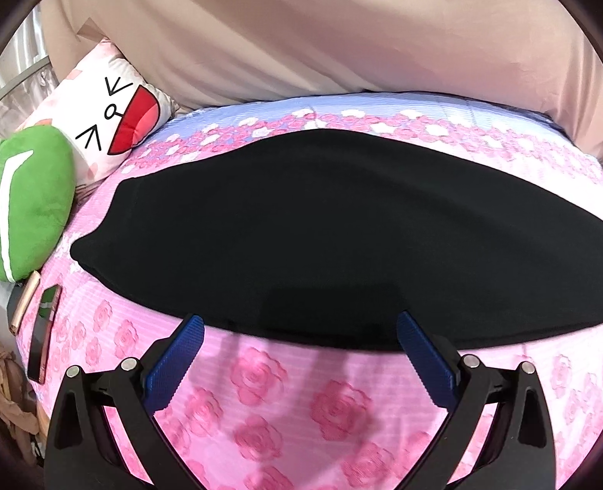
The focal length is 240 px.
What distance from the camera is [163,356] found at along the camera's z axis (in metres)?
0.071

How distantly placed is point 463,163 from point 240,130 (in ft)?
1.084

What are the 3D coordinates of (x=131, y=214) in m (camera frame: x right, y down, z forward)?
(-0.202, -0.036, 0.227)

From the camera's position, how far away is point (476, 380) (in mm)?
52

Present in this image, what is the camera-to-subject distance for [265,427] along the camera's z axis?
107mm

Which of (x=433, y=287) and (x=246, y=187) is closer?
(x=433, y=287)

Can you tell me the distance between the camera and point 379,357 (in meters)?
0.124

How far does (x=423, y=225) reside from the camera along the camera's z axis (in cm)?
16.1

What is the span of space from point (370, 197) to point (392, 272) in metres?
0.068

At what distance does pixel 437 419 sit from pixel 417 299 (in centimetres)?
7.9

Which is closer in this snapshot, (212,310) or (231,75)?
(212,310)

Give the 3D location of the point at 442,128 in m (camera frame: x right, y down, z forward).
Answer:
(0.208, -0.171, 0.274)

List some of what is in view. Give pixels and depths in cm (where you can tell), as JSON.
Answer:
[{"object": "white cartoon-face pillow", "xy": [108, 109]}, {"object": "green plush cushion", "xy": [27, 209]}, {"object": "bed", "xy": [300, 397], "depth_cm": 11.7}]

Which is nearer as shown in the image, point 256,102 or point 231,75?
point 231,75

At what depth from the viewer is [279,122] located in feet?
1.132

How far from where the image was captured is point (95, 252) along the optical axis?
20.6 centimetres

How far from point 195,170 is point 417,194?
0.767 feet

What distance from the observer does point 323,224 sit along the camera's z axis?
176mm
